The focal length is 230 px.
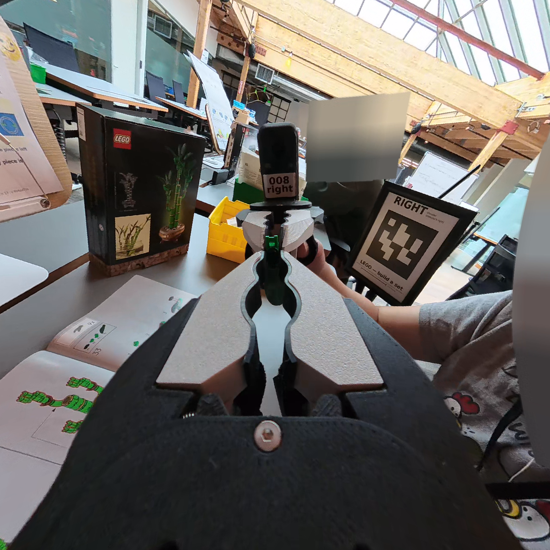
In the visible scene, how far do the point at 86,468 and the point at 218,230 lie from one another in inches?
21.56

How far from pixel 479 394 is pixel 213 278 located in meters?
0.508

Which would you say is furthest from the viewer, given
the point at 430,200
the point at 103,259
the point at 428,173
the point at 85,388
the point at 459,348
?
the point at 428,173

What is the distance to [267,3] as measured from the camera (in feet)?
14.858

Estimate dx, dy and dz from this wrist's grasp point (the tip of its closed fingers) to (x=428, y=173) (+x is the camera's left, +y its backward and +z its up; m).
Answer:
(-2.164, -3.108, 1.425)

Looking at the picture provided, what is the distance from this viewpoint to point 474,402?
329 mm

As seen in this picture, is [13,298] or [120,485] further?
[13,298]

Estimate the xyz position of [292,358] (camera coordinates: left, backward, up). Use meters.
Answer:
(-0.005, -0.071, -0.026)

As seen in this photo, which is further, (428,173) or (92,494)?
(428,173)

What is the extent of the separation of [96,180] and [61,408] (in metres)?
0.305

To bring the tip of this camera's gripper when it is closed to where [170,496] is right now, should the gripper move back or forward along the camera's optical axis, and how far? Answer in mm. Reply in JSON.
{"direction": "back", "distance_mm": 111}

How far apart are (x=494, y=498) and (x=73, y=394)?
1.609 ft

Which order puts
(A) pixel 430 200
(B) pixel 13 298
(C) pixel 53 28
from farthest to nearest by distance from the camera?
1. (C) pixel 53 28
2. (A) pixel 430 200
3. (B) pixel 13 298

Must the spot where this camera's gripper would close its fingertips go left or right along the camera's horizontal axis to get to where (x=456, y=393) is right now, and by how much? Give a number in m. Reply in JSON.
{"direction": "right", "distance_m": 0.279}

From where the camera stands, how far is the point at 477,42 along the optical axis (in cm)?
438.3

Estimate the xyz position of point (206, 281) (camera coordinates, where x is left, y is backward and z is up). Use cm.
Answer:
(15.3, -52.0, -1.5)

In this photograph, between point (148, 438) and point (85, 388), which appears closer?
point (148, 438)

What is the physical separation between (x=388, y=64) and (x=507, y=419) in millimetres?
6743

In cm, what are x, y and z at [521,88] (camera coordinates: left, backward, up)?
(-528.2, -493.9, 399.4)

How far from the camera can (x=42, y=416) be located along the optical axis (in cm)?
24.1

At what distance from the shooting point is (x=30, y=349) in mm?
289

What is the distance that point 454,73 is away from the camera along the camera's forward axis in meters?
4.768

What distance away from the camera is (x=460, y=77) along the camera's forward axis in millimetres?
4784

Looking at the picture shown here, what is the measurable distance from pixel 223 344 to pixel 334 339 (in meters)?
0.037

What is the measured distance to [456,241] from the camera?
1.819 feet

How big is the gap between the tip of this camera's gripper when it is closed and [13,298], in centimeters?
41.7

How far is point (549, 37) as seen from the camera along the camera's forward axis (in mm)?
4495
